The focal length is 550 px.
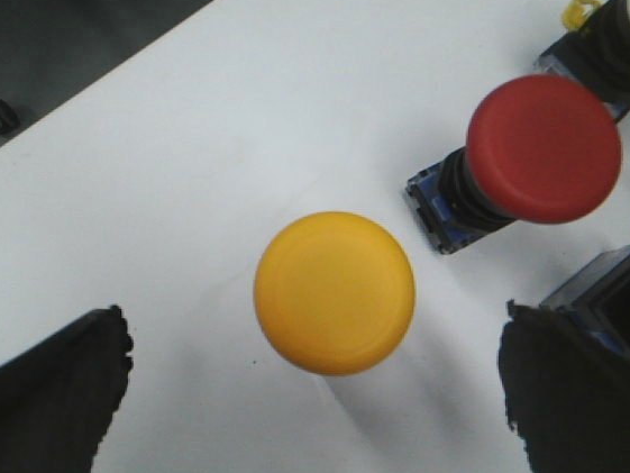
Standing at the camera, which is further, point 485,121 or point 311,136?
point 311,136

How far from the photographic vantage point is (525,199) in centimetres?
13.2

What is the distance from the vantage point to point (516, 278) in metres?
0.205

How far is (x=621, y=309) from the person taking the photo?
0.164m

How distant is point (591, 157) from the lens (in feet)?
0.439

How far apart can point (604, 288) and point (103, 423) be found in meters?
0.148

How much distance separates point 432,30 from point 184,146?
108 mm

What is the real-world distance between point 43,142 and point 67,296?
0.059 meters

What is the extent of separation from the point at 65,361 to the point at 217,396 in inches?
4.66

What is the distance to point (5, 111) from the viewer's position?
3.074 feet

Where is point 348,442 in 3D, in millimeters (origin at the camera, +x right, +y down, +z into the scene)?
(12, 71, 194)

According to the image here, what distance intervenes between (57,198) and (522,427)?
6.91 inches

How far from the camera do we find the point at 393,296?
0.128 m

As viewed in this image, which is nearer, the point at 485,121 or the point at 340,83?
the point at 485,121

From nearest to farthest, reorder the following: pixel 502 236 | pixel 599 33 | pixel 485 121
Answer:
pixel 485 121 < pixel 599 33 < pixel 502 236

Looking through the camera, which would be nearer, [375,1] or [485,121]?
[485,121]

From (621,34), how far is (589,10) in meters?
0.024

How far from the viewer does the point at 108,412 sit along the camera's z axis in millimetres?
97

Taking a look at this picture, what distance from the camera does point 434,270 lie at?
20.5cm

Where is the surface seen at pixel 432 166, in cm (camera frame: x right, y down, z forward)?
(4.0, -2.4, 18.6)

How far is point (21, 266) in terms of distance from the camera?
20.1cm

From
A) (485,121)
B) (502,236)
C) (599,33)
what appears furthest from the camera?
(502,236)

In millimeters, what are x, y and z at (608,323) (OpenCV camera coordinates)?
(87, 26, 166)
